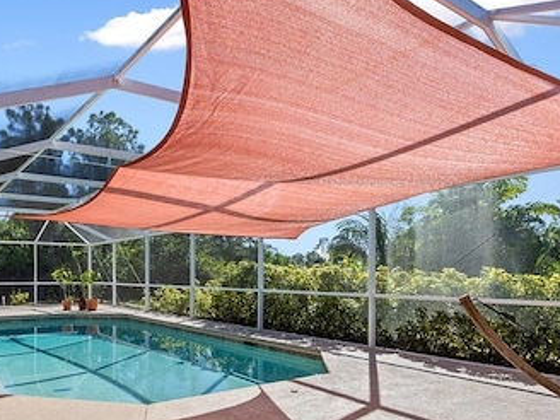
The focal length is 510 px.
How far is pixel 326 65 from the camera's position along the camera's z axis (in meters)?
2.99

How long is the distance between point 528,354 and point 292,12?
6.99 m

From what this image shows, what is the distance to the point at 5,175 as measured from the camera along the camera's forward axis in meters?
9.00

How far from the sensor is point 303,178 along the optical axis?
531 cm

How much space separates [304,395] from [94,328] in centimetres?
892

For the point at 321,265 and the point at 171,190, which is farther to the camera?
the point at 321,265

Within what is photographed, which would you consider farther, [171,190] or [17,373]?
[17,373]

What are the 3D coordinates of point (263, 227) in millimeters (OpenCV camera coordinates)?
(-306, 312, 8599)

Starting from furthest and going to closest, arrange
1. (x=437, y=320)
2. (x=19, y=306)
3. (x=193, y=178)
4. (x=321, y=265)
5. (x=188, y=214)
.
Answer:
(x=19, y=306) → (x=321, y=265) → (x=437, y=320) → (x=188, y=214) → (x=193, y=178)

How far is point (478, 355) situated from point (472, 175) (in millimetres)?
3889

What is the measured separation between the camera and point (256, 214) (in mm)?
7234

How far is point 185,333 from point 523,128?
30.0ft

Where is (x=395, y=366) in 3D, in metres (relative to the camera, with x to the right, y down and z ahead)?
(1.53, 2.16, 7.28)

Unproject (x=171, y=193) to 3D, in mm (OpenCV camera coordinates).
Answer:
(-1247, -183, 5796)

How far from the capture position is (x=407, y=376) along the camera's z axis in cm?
659

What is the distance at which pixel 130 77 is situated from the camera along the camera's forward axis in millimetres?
6267

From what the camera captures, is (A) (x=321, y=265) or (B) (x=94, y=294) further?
(B) (x=94, y=294)

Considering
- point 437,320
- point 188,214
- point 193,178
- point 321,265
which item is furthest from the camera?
point 321,265

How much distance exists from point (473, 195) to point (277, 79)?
642 centimetres

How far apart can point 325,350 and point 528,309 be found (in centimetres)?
291

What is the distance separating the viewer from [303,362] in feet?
28.1

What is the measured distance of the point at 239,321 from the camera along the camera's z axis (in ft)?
40.7

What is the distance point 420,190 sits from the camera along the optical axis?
6396mm
